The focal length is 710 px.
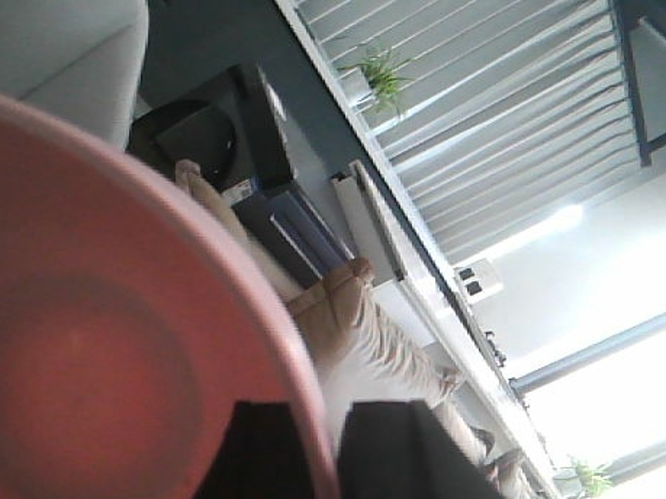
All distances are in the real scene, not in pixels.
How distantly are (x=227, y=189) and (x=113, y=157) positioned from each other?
5.916 ft

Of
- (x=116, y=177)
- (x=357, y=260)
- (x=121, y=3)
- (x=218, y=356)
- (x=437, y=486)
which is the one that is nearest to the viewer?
(x=437, y=486)

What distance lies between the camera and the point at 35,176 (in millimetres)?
134

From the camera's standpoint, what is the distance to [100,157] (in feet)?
0.363

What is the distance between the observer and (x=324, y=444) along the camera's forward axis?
0.102 m

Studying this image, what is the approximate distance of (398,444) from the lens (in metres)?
0.106

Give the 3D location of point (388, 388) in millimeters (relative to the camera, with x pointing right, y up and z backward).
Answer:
(156, -393, -2023)

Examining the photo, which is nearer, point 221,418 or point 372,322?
point 221,418

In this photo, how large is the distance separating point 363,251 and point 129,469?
2230 millimetres

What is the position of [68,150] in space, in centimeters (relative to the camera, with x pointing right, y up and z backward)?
(-4.3, 1.6, -11.5)

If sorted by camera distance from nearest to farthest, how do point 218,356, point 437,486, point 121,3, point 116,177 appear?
point 437,486 < point 116,177 < point 218,356 < point 121,3

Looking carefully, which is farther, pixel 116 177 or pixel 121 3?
pixel 121 3

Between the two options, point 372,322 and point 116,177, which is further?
point 372,322

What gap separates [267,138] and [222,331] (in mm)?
1894

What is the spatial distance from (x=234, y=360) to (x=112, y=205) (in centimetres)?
4.3

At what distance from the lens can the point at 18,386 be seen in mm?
171

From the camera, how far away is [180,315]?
0.522 feet

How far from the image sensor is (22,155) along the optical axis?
128mm

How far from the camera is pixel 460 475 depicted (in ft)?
0.308

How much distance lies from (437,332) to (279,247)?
0.910 meters

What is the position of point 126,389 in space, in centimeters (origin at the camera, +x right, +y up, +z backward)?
(-4.9, -3.3, -16.9)

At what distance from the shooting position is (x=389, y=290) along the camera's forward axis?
92.13 inches

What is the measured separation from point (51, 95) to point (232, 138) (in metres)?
1.026
